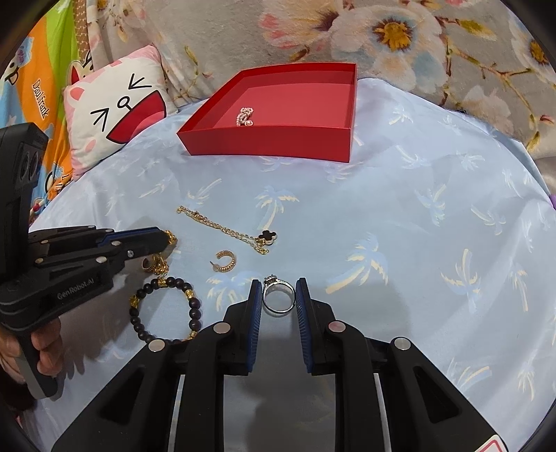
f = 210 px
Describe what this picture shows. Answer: A black gripper holds a ring over a light blue patterned cloth with a bracelet and other jewellery on it, near a red box and a pillow with a cat face.
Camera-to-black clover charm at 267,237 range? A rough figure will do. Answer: 17 centimetres
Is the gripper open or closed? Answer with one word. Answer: Closed
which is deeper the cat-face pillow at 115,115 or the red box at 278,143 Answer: the cat-face pillow
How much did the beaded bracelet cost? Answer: Can't tell from the photo.
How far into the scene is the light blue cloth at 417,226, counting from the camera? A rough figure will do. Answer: 16 centimetres
